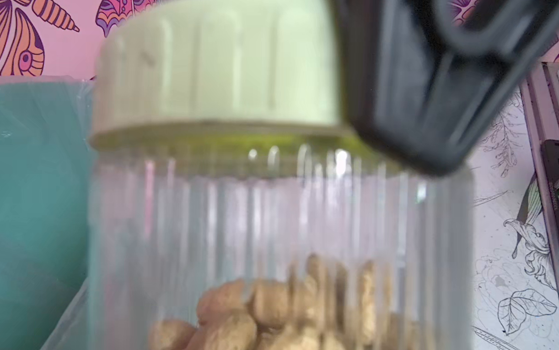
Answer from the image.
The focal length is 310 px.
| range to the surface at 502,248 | 38 cm |
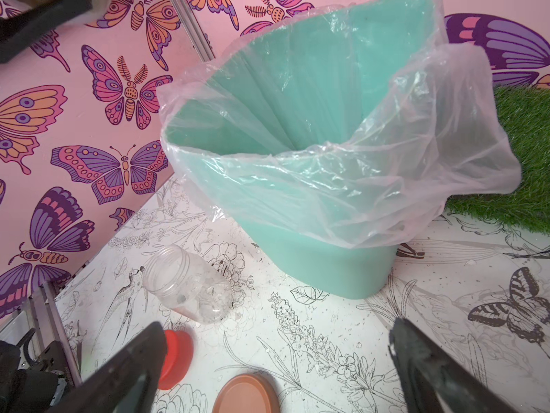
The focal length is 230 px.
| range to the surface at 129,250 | 56 cm |
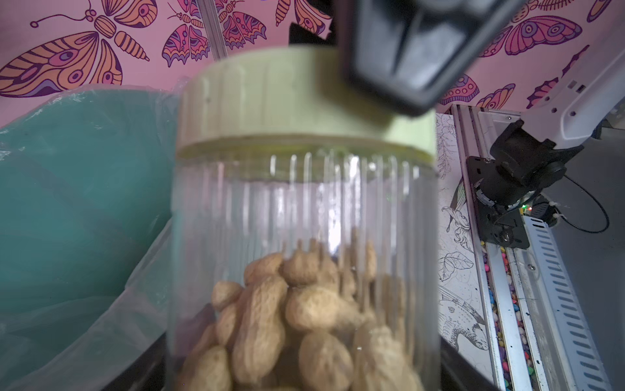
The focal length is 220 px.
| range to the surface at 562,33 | 50 cm |
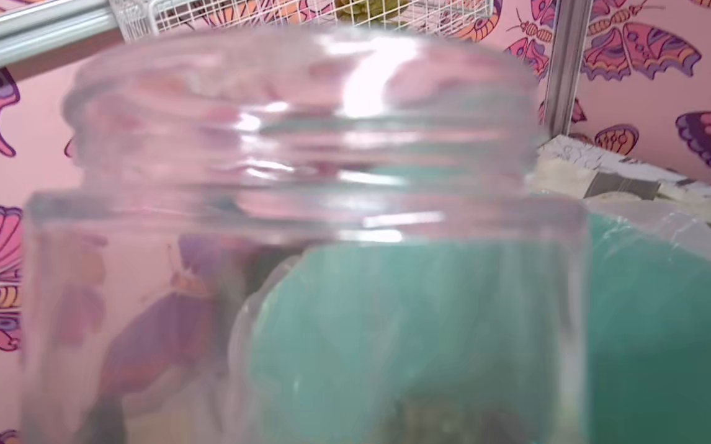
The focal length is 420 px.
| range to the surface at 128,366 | 9 cm |
